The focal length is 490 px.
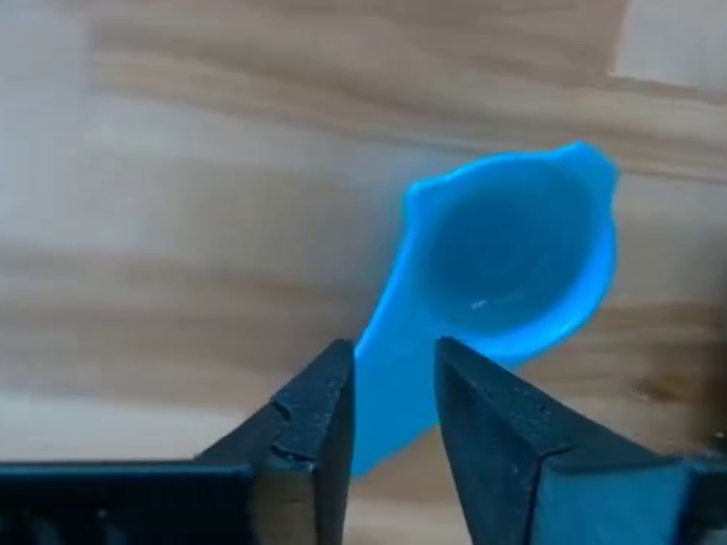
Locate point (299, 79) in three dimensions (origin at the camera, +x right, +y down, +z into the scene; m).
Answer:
(-0.021, -0.063, 0.160)

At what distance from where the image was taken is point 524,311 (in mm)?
153

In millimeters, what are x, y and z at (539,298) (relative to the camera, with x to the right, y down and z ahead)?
(54, 8, 153)

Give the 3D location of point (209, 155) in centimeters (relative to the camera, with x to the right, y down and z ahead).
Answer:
(-5.1, -3.9, 16.1)

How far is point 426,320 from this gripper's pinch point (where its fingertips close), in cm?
4.3

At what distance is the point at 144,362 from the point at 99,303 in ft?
0.085

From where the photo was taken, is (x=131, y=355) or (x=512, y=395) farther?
(x=131, y=355)

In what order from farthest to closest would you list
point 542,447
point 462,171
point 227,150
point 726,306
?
point 726,306 > point 227,150 > point 462,171 > point 542,447

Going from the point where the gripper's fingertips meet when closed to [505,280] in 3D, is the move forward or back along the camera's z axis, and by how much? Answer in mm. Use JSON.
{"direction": "forward", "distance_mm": 43}

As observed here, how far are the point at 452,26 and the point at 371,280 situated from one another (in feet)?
0.291

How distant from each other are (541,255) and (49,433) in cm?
18.0

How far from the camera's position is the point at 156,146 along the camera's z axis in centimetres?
15.9

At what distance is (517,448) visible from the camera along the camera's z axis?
6.5cm

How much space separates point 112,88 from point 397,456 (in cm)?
16.3

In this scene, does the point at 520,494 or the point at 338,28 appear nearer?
the point at 520,494

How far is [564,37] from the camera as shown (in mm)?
165

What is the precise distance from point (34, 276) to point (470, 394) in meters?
0.154

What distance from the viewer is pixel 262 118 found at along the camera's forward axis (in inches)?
6.33

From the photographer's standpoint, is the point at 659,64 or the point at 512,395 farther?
the point at 659,64

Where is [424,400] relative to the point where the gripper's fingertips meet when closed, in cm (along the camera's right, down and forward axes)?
(1.2, 2.3, 5.2)

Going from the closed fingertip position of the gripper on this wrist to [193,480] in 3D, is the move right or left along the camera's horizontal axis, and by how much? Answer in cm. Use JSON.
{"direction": "left", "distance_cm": 2.0}

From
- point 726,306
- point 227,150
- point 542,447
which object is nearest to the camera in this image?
point 542,447

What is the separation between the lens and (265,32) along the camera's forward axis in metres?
0.156

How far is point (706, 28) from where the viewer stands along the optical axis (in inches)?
6.66

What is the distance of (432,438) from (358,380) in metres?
0.052

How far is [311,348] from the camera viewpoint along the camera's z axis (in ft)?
0.583

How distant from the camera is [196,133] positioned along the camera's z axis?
16.0 cm
